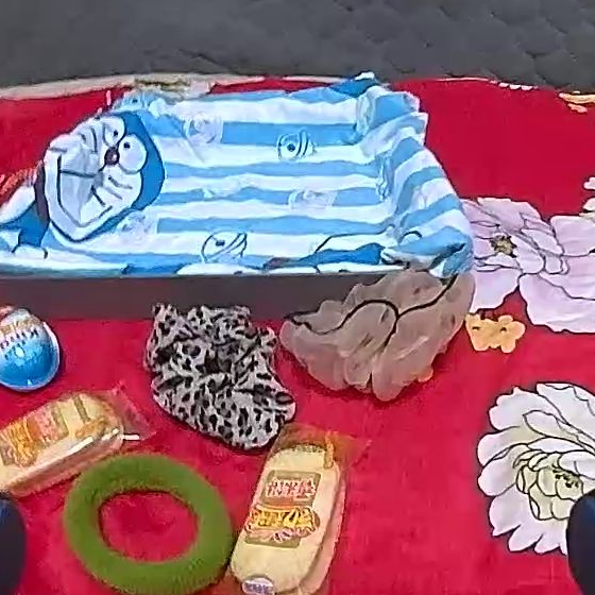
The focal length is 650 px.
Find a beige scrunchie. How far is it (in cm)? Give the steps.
Pixel: (377, 333)
Endpoints: (310, 374), (472, 294)
Apparent span = √((472 - 310)² + (374 - 294)²) = 181 px
Actual span ≈ 9.4 cm
Distance = focal length · actual span / apparent span = 650 · 9.4 / 181 = 33.8 cm
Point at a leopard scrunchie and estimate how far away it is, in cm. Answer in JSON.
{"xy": [218, 375], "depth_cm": 34.5}
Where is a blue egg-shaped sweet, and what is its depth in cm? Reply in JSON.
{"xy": [18, 349], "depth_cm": 37.3}
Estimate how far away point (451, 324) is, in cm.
32.0
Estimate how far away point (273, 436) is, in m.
0.33
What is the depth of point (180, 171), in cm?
57.6
